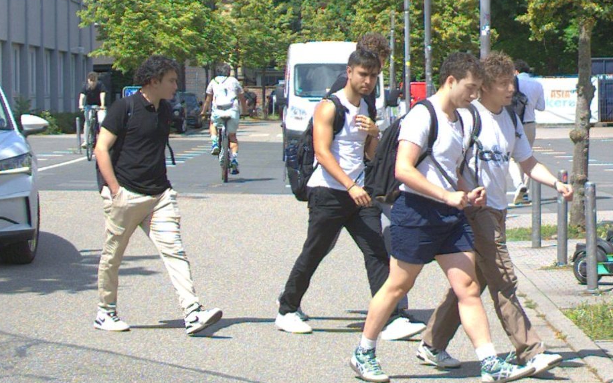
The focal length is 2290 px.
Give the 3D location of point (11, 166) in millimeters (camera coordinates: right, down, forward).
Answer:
(-2389, -199, 18654)

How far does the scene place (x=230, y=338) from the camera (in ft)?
47.9

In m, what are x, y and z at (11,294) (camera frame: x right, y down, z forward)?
(-2.21, 0.76, 17.30)

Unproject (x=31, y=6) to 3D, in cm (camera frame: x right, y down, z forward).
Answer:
(-943, -631, 7897)

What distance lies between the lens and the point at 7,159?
18695 mm

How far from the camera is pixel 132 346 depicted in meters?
14.1

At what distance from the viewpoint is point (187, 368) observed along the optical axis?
42.3 feet

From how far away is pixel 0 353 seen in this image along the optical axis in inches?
532

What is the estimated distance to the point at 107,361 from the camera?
13266 millimetres

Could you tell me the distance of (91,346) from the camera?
13993 millimetres

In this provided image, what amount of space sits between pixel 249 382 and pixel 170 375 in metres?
0.52

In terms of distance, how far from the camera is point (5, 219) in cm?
1852

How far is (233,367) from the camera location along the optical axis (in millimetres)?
12930

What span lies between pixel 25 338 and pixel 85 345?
60cm
